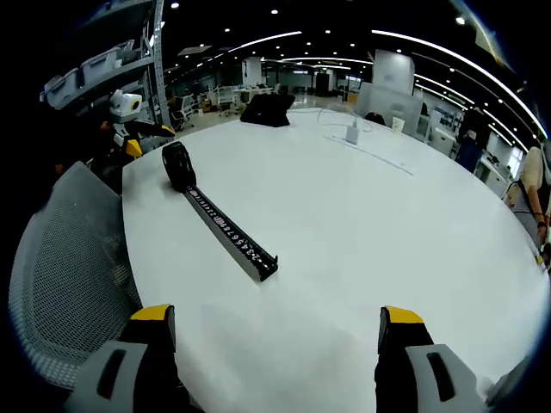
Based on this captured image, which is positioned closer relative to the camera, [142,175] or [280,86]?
[142,175]

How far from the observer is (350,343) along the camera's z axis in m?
0.131

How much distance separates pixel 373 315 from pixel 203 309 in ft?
0.570

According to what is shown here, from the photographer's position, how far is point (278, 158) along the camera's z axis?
0.403 m

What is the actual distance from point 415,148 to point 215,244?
2.725 ft

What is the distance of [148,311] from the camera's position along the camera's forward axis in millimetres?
82

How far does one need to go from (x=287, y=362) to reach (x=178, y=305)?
0.123 metres

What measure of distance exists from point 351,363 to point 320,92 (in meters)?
6.445

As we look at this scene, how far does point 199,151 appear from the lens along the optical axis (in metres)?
0.456

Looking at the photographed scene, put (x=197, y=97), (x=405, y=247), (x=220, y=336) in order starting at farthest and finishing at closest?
(x=197, y=97) > (x=405, y=247) > (x=220, y=336)

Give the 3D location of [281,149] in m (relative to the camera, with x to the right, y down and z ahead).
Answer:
(0.012, -0.178, 0.448)

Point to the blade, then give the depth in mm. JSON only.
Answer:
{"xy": [232, 234], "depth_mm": 220}

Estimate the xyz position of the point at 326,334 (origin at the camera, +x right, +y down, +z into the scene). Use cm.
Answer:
(4.6, 10.8, 14.1)

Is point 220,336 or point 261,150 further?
point 261,150

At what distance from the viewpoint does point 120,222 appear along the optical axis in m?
0.275

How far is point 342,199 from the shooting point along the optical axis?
291 millimetres

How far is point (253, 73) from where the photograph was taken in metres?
4.202

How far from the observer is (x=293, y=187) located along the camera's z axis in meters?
0.316

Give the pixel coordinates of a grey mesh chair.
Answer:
[59,284]

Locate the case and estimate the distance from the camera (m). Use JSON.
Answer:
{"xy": [178, 163], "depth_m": 0.285}
